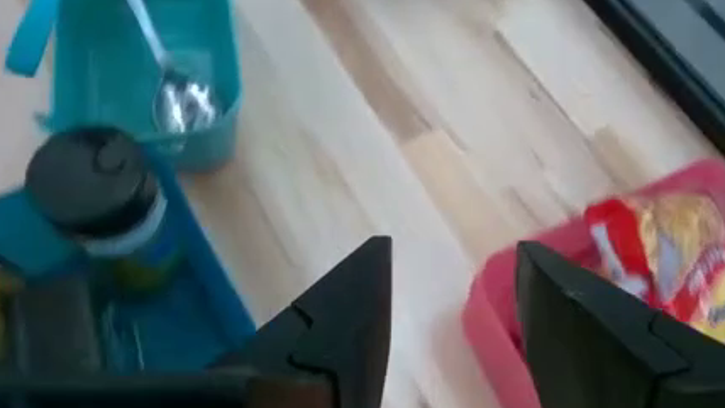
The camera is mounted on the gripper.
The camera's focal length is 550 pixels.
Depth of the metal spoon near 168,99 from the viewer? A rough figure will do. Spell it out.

thirty-four centimetres

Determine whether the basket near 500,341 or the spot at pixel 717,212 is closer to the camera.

the basket near 500,341

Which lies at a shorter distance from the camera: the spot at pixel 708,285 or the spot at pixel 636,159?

the spot at pixel 708,285

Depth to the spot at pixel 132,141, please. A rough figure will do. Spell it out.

twenty-three centimetres

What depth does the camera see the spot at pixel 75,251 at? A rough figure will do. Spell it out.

twenty-eight centimetres

